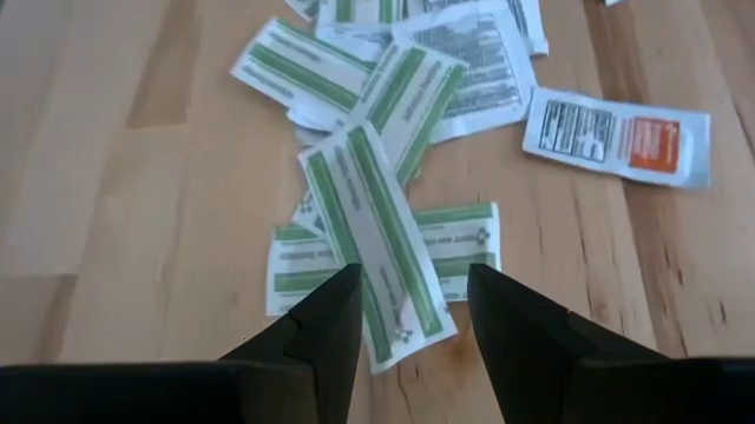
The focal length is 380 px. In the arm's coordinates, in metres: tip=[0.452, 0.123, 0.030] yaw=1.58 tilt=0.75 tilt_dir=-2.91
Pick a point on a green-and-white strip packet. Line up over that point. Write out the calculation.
Green-and-white strip packet: at (368, 219)
Spot straight below the gripper: (430, 292)
Error right in the image ≈ -0.022 m
Error up in the image ≈ 0.028 m
Image right, in the arm's axes = (cos(yaw), sin(yaw)) = (cos(1.58), sin(1.58)) = (-0.009, 1.000)
Image up, in the arm's axes = (-sin(yaw), cos(yaw)) = (-1.000, -0.009)
Move = error right · image right + error up · image up = -0.022 · (-0.009, 1.000) + 0.028 · (-1.000, -0.009) = (-0.028, -0.022) m
Target = tip + move = (0.452, 0.123) + (-0.028, -0.022) = (0.424, 0.101) m
Length of the move = √((-0.028)² + (-0.022)²) = 0.036 m
Lined up before the move (within 0.02 m)? 0.036 ≥ 0.02, so no
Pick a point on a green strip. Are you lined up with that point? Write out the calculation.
Green strip: at (409, 270)
Spot straight below the gripper: (430, 292)
Error right in the image ≈ -0.007 m
Error up in the image ≈ 0.008 m
Image right, in the arm's axes = (cos(yaw), sin(yaw)) = (cos(1.58), sin(1.58)) = (-0.009, 1.000)
Image up, in the arm's axes = (-sin(yaw), cos(yaw)) = (-1.000, -0.009)
Move = error right · image right + error up · image up = -0.007 · (-0.009, 1.000) + 0.008 · (-1.000, -0.009) = (-0.008, -0.007) m
Target = tip + move = (0.452, 0.123) + (-0.008, -0.007) = (0.444, 0.116) m
Length of the move = √((-0.008)² + (-0.007)²) = 0.011 m
Lined up (within 0.02 m)? 0.011 < 0.02, so yes
